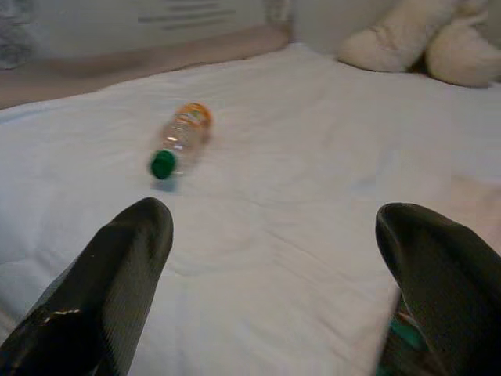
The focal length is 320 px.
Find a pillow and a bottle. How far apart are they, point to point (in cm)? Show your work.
Pillow: at (462, 59), depth ≈ 91.0 cm
Bottle: at (185, 133), depth ≈ 44.6 cm
Gap across the image ≈ 75.6 cm
Depth gap = 91.0 − 44.6 = 46.4 cm
Straight-line distance = √(gap across the image² + depth gap²) = √(75.6² + 46.4²) = 88.7 cm
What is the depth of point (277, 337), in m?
0.259
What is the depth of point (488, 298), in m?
0.060
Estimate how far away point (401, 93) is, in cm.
82.6
